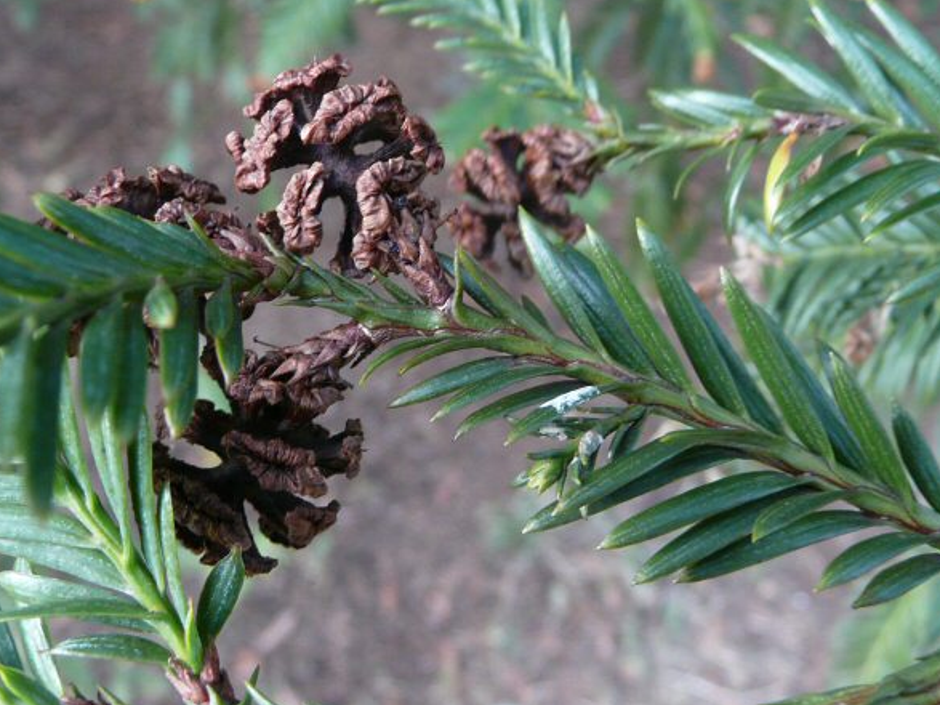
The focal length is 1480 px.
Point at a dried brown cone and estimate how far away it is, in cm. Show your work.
Pixel: (348, 170)
Endpoints: (274, 80), (450, 292)
Span in the image = √((450 - 274)² + (292 - 80)²) = 276 px
Real span ≈ 2.8 cm
Depth = focal length · real span / span in the image = 1480 · 2.8 / 276 = 15.0 cm
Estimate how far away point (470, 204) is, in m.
0.18
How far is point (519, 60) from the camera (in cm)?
19.8
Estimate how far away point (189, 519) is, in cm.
14.7
